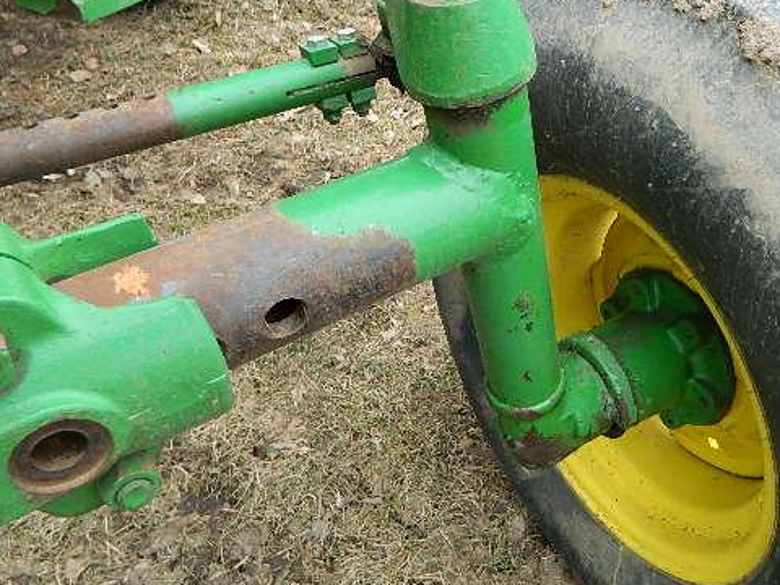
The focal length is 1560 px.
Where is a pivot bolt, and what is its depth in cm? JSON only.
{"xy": [132, 481], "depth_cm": 111.0}
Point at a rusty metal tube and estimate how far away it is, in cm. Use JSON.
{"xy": [324, 251], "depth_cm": 111.6}
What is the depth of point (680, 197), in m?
1.196
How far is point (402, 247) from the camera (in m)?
1.132
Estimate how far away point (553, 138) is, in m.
1.317
